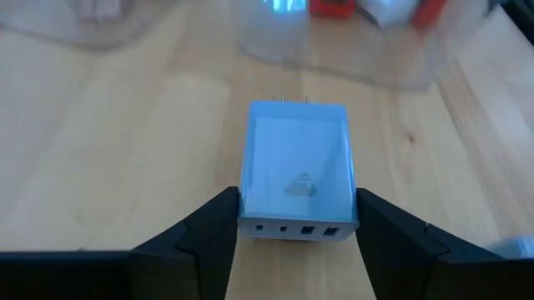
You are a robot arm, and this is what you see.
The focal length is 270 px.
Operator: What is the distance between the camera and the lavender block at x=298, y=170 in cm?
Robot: 10.7
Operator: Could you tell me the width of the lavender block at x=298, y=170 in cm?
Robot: 4.4
